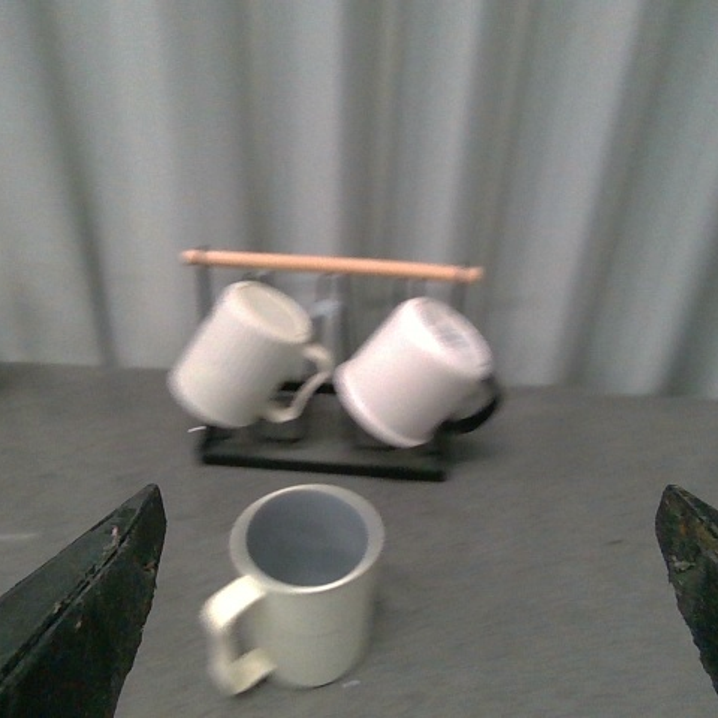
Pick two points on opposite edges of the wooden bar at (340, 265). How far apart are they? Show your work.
Physical span ~ 25.4 cm
Edges: (181, 255), (481, 275)
Apparent span = sqrt((481 - 181)**2 + (275 - 255)**2) = 301 px
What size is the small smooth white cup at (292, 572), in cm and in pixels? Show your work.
Physical span ~ 11.9 cm
Edges: (277, 681), (305, 485)
Apparent span = sqrt((305 - 277)**2 + (681 - 485)**2) = 198 px
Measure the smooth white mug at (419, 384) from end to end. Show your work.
Physical span ~ 12.1 cm
Edges: (371, 433), (475, 329)
Apparent span = sqrt((475 - 371)**2 + (433 - 329)**2) = 147 px
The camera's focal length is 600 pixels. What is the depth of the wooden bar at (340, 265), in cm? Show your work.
Depth = focal length * physical span / apparent span = 600 * 25.4 / 301 = 50.6 cm
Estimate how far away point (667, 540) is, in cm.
9.5
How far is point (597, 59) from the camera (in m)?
0.524
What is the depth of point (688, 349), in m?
0.687
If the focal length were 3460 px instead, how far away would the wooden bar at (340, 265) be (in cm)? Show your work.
Depth = focal length * physical span / apparent span = 3460 * 25.4 / 301 = 292.0 cm
